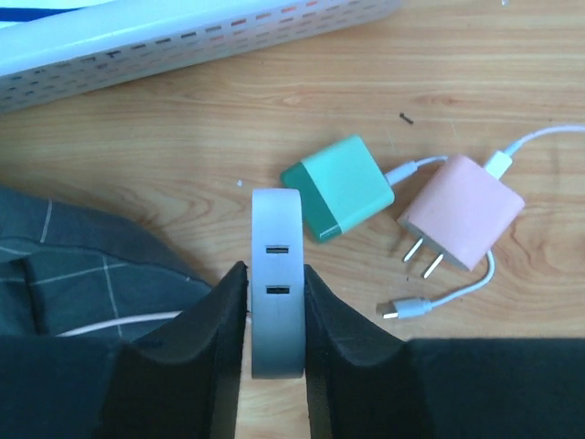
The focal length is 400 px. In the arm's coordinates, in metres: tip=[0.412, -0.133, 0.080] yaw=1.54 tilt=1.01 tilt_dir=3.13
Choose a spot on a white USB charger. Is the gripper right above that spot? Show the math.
White USB charger: at (276, 219)
Spot straight below the gripper: (273, 272)
Gap right in the image ≈ 0.002 m
Gap up in the image ≈ 0.016 m
Image right, in the arm's axes = (cos(yaw), sin(yaw)) = (cos(1.54), sin(1.54)) = (0.031, 1.000)
Image up, in the arm's axes = (-sin(yaw), cos(yaw)) = (-1.000, 0.031)
Move = gap right × image right + gap up × image up = 0.002 × (0.031, 1.000) + 0.016 × (-1.000, 0.031) = (-0.016, 0.002) m
New position = tip + move = (0.412, -0.133) + (-0.016, 0.002) = (0.396, -0.131) m
Length of the move = √((-0.016)² + 0.002²) = 0.016 m
Lined up (within 0.02 m)? 0.016 < 0.02, so yes
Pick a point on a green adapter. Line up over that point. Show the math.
Green adapter: at (338, 187)
Spot straight below the gripper: (273, 272)
Gap right in the image ≈ 0.029 m
Gap up in the image ≈ 0.042 m
Image right, in the arm's axes = (cos(yaw), sin(yaw)) = (cos(1.54), sin(1.54)) = (0.031, 1.000)
Image up, in the arm's axes = (-sin(yaw), cos(yaw)) = (-1.000, 0.031)
Move = gap right × image right + gap up × image up = 0.029 × (0.031, 1.000) + 0.042 × (-1.000, 0.031) = (-0.041, 0.030) m
New position = tip + move = (0.412, -0.133) + (-0.041, 0.030) = (0.371, -0.103) m
Length of the move = √((-0.041)² + 0.030²) = 0.051 m
Already lined up (within 0.02 m)? 0.051 ≥ 0.02, so no
